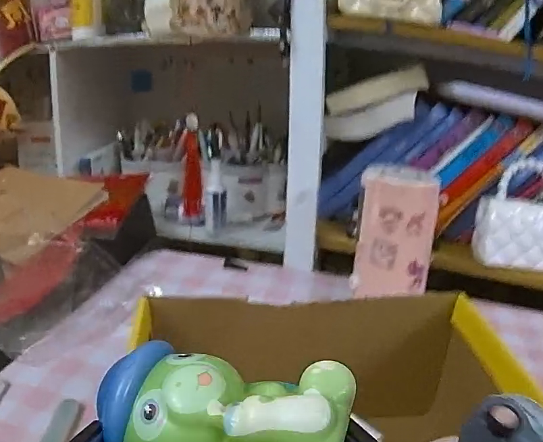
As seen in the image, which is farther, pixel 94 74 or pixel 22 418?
pixel 94 74

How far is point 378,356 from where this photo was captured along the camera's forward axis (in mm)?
366

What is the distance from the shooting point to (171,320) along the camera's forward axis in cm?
34.1

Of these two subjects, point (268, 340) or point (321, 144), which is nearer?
point (268, 340)

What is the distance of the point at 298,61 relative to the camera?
0.587 m

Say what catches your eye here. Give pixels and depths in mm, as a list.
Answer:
- open cardboard box (291, 334): 354 mm

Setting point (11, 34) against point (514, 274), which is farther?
point (11, 34)

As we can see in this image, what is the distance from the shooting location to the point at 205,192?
2.477 ft

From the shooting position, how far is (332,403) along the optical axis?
0.117m

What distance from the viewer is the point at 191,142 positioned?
25.93 inches

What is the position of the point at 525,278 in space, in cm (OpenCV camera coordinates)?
(33.5, 6.4, 60.2)

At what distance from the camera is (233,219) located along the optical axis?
79.1 cm

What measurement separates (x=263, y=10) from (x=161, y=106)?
364 millimetres

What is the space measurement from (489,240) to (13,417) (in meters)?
0.571

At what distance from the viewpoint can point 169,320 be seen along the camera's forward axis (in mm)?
340

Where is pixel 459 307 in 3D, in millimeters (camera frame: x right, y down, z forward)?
(141, 60, 355)

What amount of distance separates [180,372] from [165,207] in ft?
2.269

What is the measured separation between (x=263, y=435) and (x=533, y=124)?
65.9 cm
